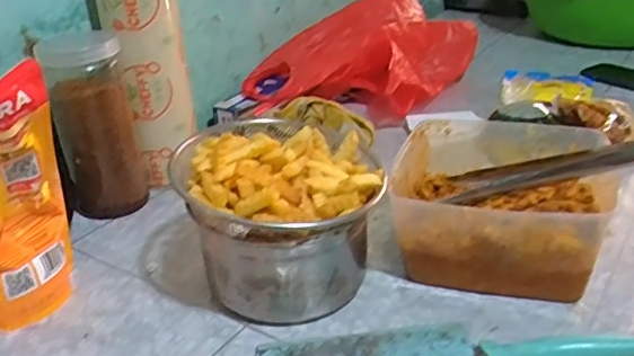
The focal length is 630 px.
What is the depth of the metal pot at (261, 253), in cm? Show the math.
Endpoints: (168, 179), (386, 179)
Real span ~ 20.5 cm
Span in pixels = 386 - 168 = 218 px
Distance from the camera = focal length * real span / span in pixels = 630 * 20.5 / 218 = 59.2 cm
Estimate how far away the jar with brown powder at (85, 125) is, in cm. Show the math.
Endpoints: (72, 32), (122, 217)
Real span ~ 22.8 cm
Span in pixels = sqrt((122 - 72)**2 + (217 - 32)**2) = 192 px
Distance from the camera = focal length * real span / span in pixels = 630 * 22.8 / 192 = 74.8 cm
